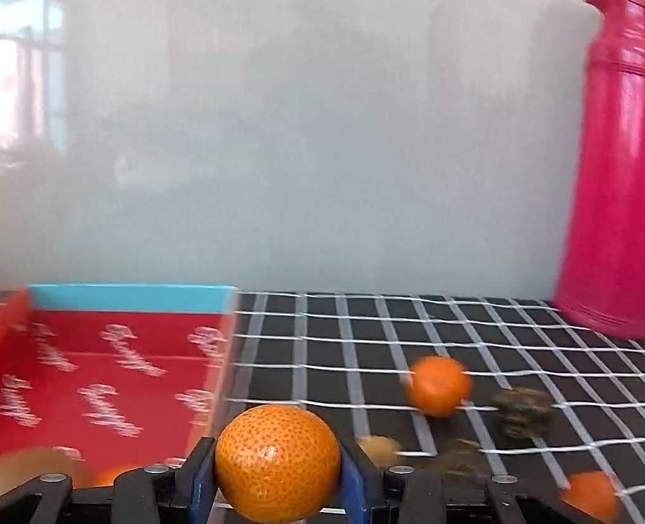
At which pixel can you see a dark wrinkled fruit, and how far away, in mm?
(520, 412), 262 mm

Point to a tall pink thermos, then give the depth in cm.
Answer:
(631, 167), 39.8 cm

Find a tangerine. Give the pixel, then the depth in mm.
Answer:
(277, 471), 106 mm

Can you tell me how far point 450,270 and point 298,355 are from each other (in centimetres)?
24.6

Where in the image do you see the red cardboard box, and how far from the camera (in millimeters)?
(128, 355), 330 millimeters

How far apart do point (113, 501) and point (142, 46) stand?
19.21 inches

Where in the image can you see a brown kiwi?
(26, 468)

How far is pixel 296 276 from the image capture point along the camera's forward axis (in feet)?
1.716

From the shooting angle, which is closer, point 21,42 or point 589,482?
point 589,482

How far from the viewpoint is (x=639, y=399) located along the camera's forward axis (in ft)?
1.037

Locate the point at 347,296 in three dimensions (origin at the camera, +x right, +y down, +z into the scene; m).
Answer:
(0.026, 0.035, 0.480)

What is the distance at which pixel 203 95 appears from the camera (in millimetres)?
465

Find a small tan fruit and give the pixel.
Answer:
(379, 448)

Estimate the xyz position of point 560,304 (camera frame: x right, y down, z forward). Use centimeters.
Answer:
(27.2, 3.9, 48.7)

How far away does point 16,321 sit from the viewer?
294 millimetres

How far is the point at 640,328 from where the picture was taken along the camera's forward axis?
425 mm

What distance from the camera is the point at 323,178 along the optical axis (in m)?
0.497

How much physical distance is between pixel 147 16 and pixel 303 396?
16.52 inches

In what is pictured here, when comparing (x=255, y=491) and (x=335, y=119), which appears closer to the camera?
(x=255, y=491)

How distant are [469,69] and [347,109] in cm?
14.5

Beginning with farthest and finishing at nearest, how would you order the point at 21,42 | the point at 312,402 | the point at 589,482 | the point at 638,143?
the point at 21,42 → the point at 638,143 → the point at 312,402 → the point at 589,482

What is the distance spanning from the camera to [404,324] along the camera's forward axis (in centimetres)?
42.4

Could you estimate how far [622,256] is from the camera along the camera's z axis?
420 millimetres
